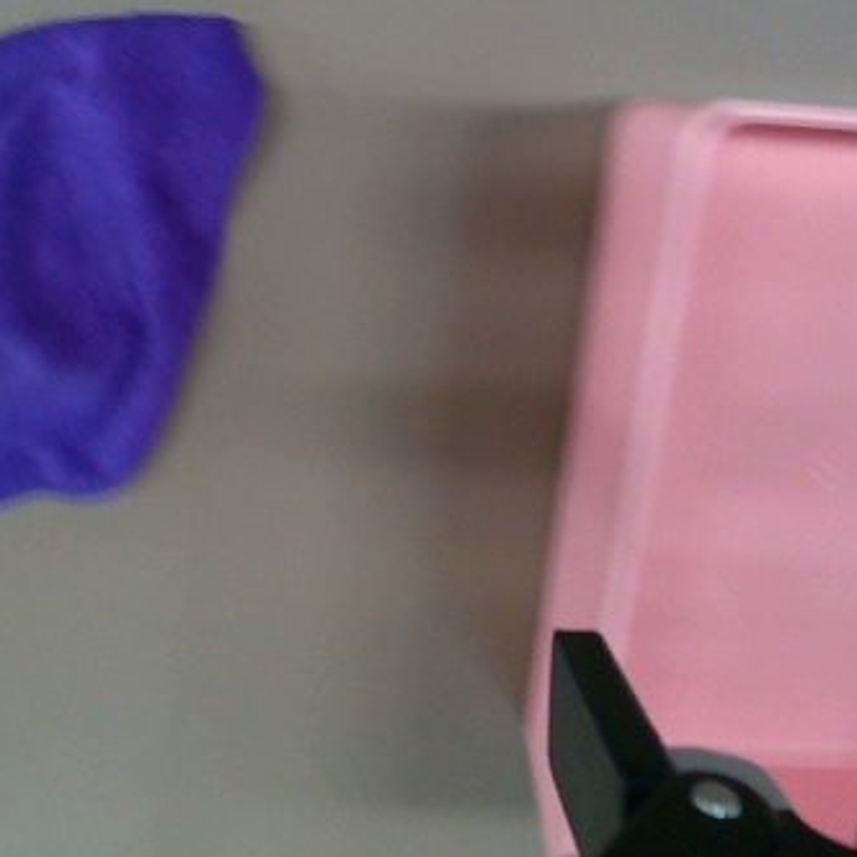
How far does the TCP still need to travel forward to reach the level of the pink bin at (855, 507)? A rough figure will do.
10 in

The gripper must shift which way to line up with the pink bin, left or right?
Right

